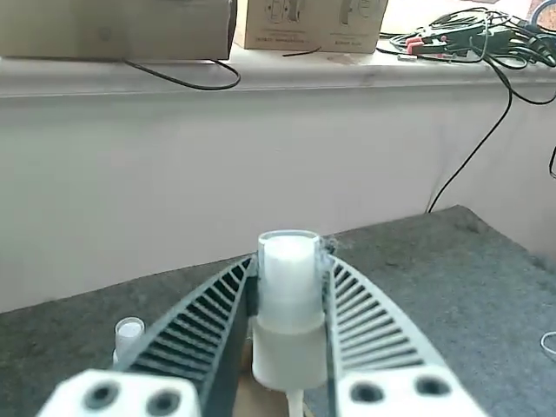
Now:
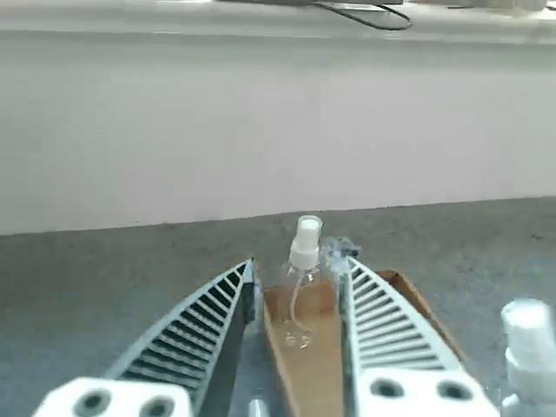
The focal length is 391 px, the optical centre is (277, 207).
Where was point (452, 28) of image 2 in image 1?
[288, 77]
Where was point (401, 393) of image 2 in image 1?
on the gripper
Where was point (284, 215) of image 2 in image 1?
[139, 281]
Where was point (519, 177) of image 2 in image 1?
[370, 206]
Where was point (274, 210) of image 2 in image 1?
[126, 276]
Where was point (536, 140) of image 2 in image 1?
[380, 172]
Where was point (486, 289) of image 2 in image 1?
hidden
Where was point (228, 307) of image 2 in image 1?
on the gripper
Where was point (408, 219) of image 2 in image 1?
hidden
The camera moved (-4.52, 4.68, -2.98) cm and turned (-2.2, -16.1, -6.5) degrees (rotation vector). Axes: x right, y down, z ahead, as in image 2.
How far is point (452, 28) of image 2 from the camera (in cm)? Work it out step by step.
Same point in image 1: (288, 77)
Lens distortion: small
Without the rotation = (288, 77) rotated by (2.2, 16.1, 6.5) degrees = (420, 61)
Disparity in y = 61 - 28 = 33 px
Pixels from centre = 61 - 207 = -146 px
Depth = (focal length * move down - pixels from centre * move ahead) / disparity = (391 * 4.68 - (-146) * (-2.98)) / 33 = (1829.88 - 435.08) / 33 = 1394.8 / 33 = 42.3 cm
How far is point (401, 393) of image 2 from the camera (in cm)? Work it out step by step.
Same point in image 1: it moves with the camera, so can't triangulate
Depth by eye: about 7.5 cm
